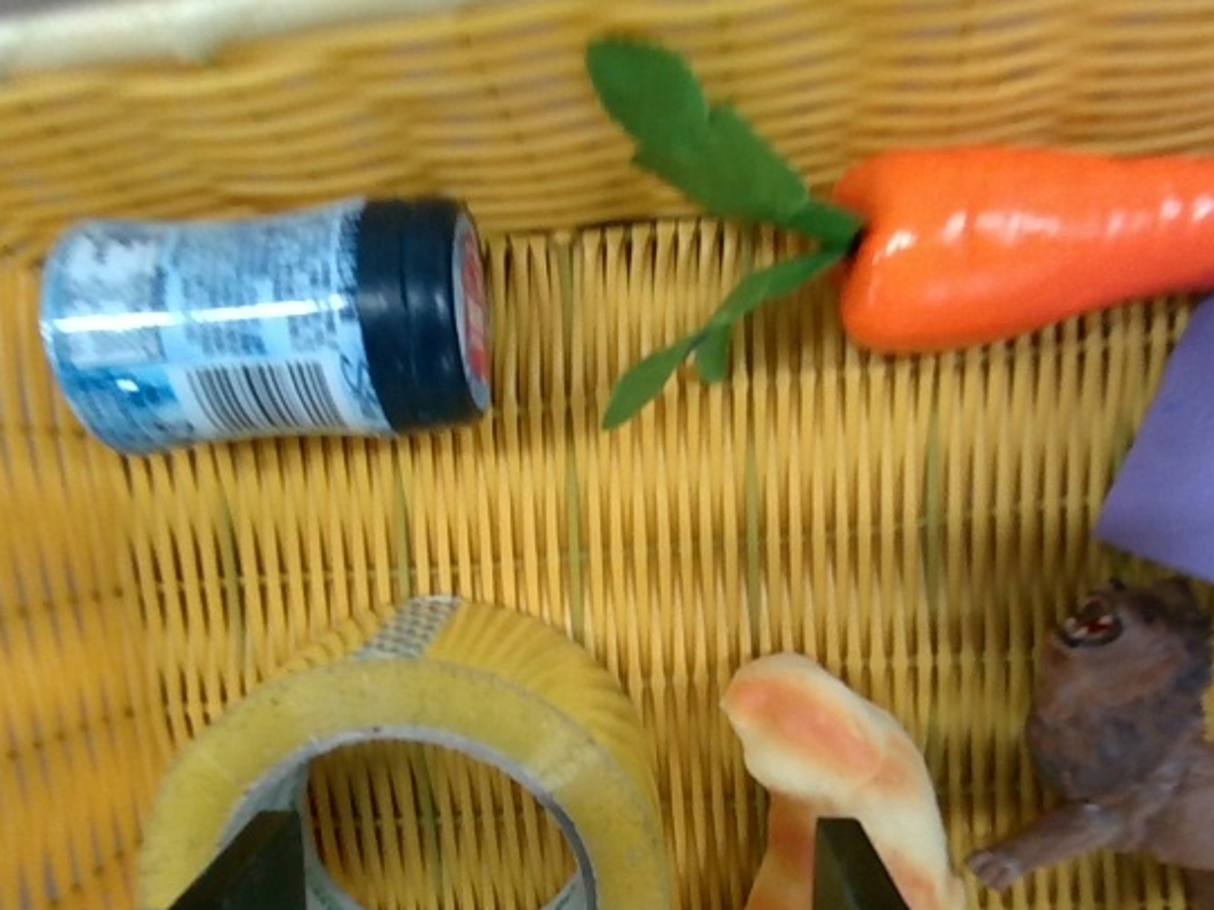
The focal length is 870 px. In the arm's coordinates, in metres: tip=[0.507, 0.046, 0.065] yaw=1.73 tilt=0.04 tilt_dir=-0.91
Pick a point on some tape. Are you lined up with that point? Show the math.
Tape: at (475, 679)
Spot straight below the gripper: (572, 804)
Offset right in the picture ≈ -0.019 m
Offset up in the picture ≈ 0.027 m
Picture right, in the arm's axes = (cos(yaw), sin(yaw)) = (cos(1.73), sin(1.73)) = (-0.159, 0.987)
Picture up, in the arm's axes = (-sin(yaw), cos(yaw)) = (-0.987, -0.159)
Move = offset right × picture right + offset up × picture up = -0.019 × (-0.159, 0.987) + 0.027 × (-0.987, -0.159) = (-0.024, -0.023) m
New position = tip + move = (0.507, 0.046) + (-0.024, -0.023) = (0.483, 0.023) m
Distance to move = √((-0.024)² + (-0.023)²) = 0.033 m
Lined up (within 0.02 m)? 0.033 ≥ 0.02, so no
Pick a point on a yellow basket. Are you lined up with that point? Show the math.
Yellow basket: at (875, 515)
Spot straight below the gripper: (572, 804)
Offset right in the picture ≈ 0.072 m
Offset up in the picture ≈ 0.053 m
Picture right, in the arm's axes = (cos(yaw), sin(yaw)) = (cos(1.73), sin(1.73)) = (-0.159, 0.987)
Picture up, in the arm's axes = (-sin(yaw), cos(yaw)) = (-0.987, -0.159)
Move = offset right × picture right + offset up × picture up = 0.072 × (-0.159, 0.987) + 0.053 × (-0.987, -0.159) = (-0.064, 0.063) m
New position = tip + move = (0.507, 0.046) + (-0.064, 0.063) = (0.443, 0.109) m
Distance to move = √((-0.064)² + 0.063²) = 0.090 m
Lined up (within 0.02 m)? 0.090 ≥ 0.02, so no
